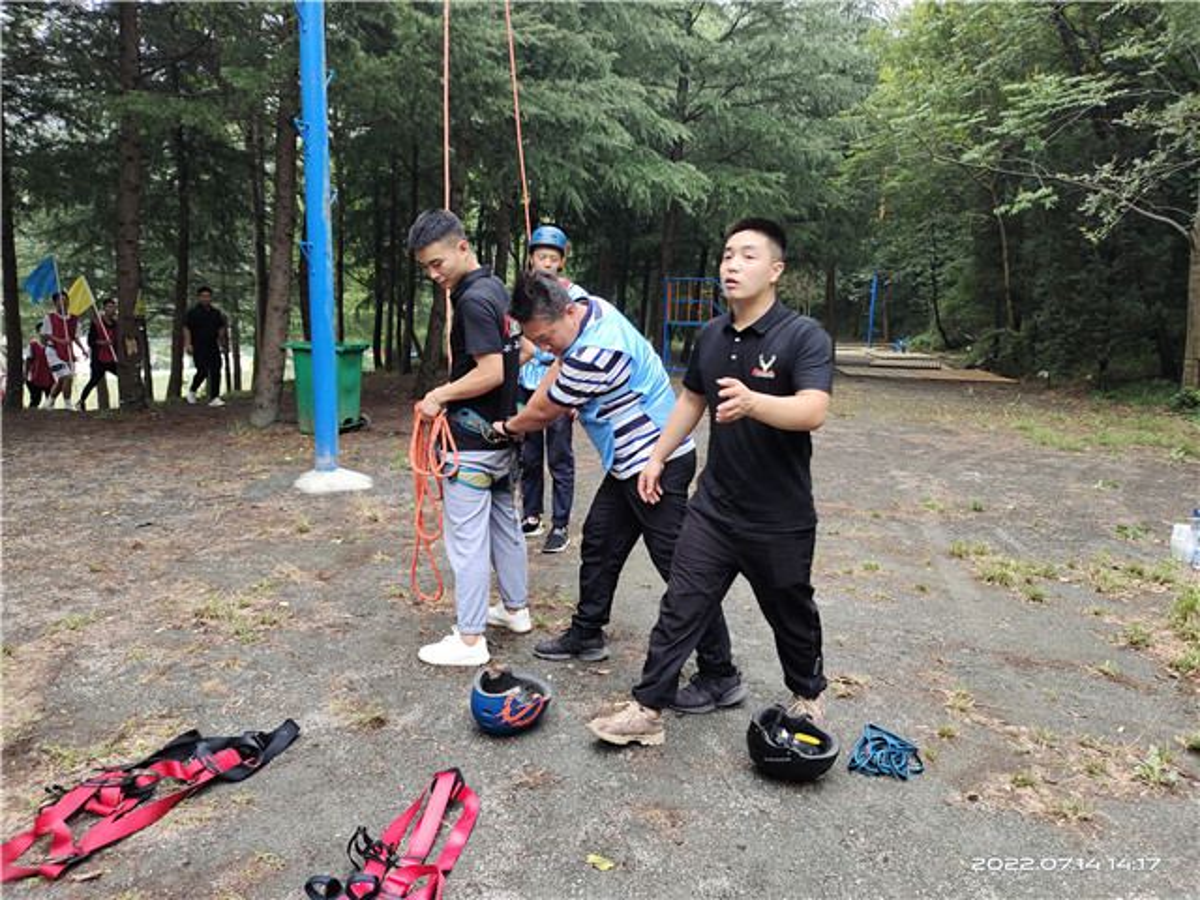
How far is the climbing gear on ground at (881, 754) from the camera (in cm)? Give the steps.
Edge pixels: (855, 743), (923, 771)
Physical span ≈ 27.7 cm
Span in the image = √((923 - 855)² + (771 - 743)²) = 74 px
Focal length ≈ 780 px
Distance from the camera = focal length × physical span / span in the image = 780 × 27.7 / 74 = 292.0 cm
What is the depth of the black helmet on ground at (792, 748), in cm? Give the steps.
Edge pixels: (746, 745), (839, 745)
Physical span ≈ 33.2 cm
Span in the image = 839 - 746 = 93 px
Distance from the camera = focal length × physical span / span in the image = 780 × 33.2 / 93 = 278.5 cm
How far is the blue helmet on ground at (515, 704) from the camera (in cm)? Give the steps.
Edge pixels: (470, 700), (550, 700)
Physical span ≈ 31.9 cm
Span in the image = 550 - 470 = 80 px
Distance from the camera = focal length × physical span / span in the image = 780 × 31.9 / 80 = 311.0 cm
